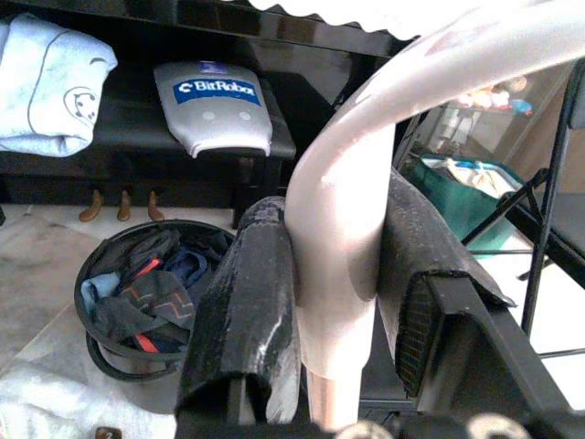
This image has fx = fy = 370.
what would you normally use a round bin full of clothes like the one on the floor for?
it's normally used to hold laundry.
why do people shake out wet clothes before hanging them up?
it helps get the wrinkles out so they dry smoother.
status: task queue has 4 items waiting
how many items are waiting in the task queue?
4 items
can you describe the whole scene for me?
a pale curved piece sits between two dark gripper fingers in the foreground. behind it there's a black bench with a folded light blue cloth and a white item with a printed label on it. a round dark container full of clothes sits on the floor, and there's a green container off to the right.
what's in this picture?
a black gripper is around a curved, glossy white piece, with a dark bench and a round container of clothes behind it.
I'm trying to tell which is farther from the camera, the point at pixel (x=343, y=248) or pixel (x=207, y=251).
My answer is pixel (x=207, y=251).
